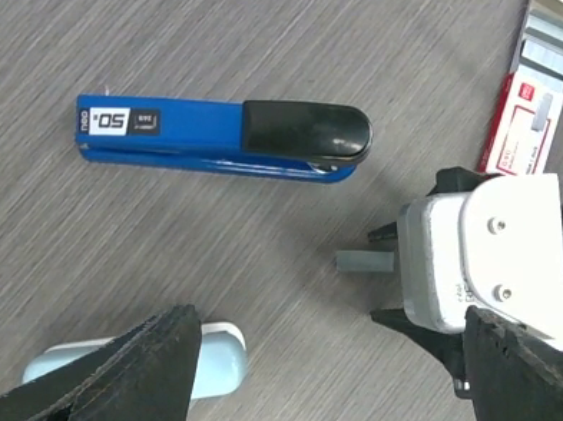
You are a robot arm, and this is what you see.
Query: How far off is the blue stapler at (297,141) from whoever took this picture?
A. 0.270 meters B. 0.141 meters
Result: A
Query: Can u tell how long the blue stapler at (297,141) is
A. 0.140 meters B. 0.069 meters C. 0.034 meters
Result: A
